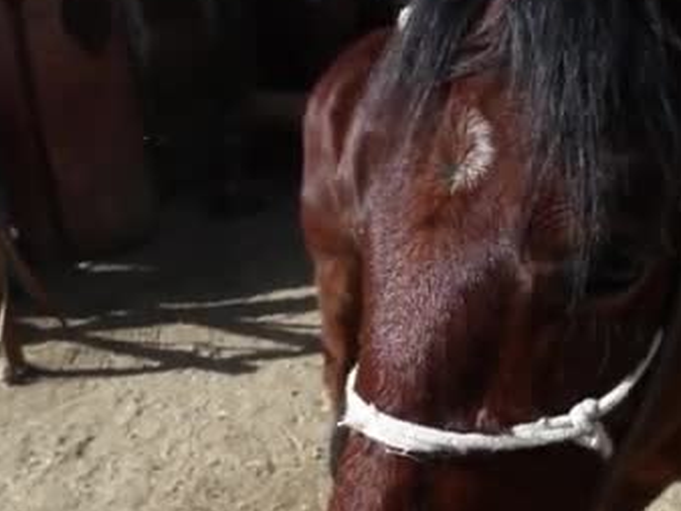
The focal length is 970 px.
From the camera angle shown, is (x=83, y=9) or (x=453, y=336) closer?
(x=453, y=336)

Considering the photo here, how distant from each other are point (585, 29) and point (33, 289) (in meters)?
4.43

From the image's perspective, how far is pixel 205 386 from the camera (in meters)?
4.80

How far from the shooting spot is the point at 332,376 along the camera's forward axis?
370 centimetres

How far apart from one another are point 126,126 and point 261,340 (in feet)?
7.84

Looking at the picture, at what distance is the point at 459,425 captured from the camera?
1319 mm

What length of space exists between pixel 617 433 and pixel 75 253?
5.77 m

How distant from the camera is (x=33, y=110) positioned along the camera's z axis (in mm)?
6474

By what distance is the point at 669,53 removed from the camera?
1502mm

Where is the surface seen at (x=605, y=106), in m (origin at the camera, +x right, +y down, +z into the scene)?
(0.37, -0.21, 1.38)

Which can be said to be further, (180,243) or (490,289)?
(180,243)

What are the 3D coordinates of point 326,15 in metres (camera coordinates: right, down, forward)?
(-0.13, -2.10, 8.52)

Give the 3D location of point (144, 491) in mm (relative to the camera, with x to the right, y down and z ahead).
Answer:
(-798, 963, 3885)

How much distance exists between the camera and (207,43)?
9176mm

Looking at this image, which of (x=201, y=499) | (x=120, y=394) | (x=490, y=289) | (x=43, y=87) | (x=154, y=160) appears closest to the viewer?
(x=490, y=289)

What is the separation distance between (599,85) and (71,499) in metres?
3.14

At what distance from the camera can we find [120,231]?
688 centimetres

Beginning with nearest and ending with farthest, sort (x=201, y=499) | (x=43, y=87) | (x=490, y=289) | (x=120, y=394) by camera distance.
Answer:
(x=490, y=289) < (x=201, y=499) < (x=120, y=394) < (x=43, y=87)

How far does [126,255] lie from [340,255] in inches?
151

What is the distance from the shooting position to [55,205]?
664 cm

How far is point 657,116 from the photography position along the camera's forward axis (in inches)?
55.8

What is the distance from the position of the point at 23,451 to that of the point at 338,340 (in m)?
1.70

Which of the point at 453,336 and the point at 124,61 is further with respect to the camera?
the point at 124,61
